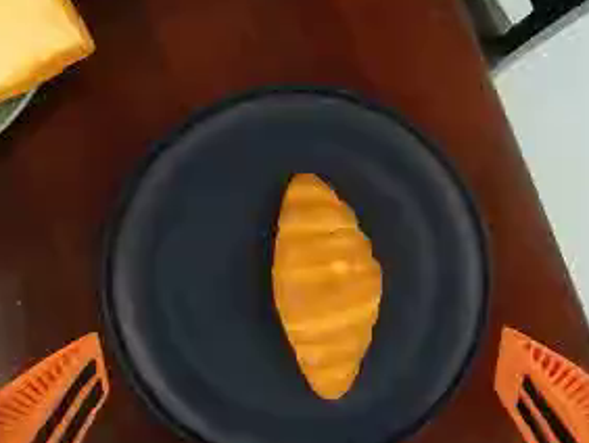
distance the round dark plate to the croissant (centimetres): 12
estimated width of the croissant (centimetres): 7
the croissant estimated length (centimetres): 14
